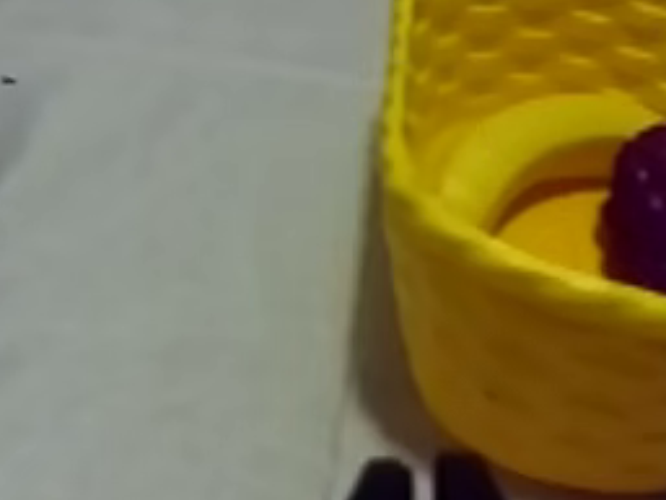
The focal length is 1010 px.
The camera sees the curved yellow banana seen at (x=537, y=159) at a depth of 38.6 cm.
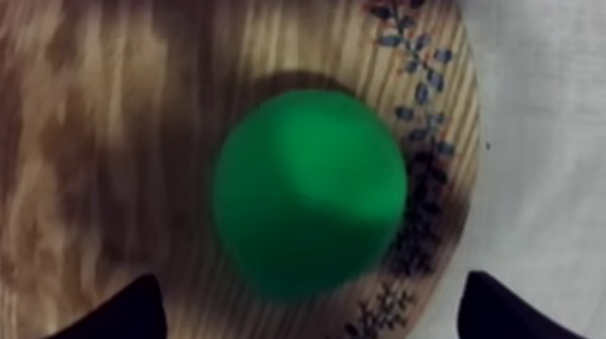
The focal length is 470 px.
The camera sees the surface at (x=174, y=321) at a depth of 19.7 cm.
